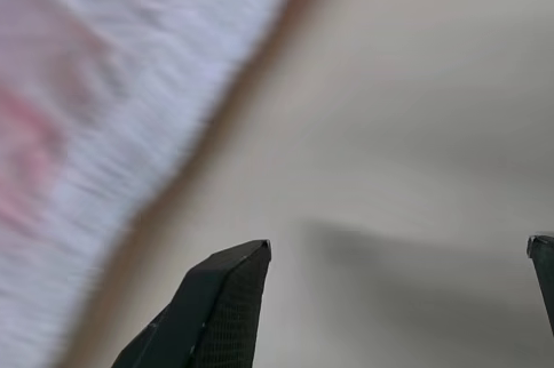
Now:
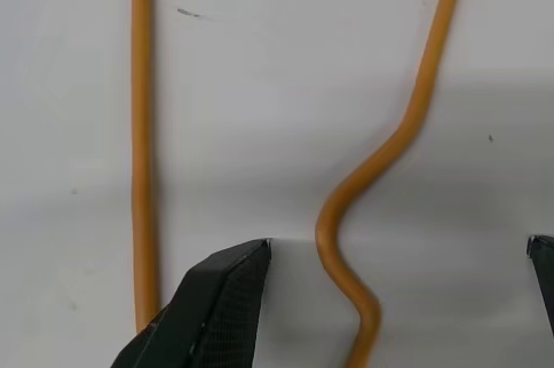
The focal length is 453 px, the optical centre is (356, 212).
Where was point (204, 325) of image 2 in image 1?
on the gripper
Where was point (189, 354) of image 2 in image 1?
on the gripper
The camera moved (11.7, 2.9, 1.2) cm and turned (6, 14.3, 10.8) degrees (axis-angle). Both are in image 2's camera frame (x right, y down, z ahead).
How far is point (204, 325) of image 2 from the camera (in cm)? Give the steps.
Same point in image 1: it moves with the camera, so can't triangulate
Depth ≈ 6.5 cm
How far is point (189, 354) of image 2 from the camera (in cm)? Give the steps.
Same point in image 1: it moves with the camera, so can't triangulate
Depth ≈ 6.1 cm
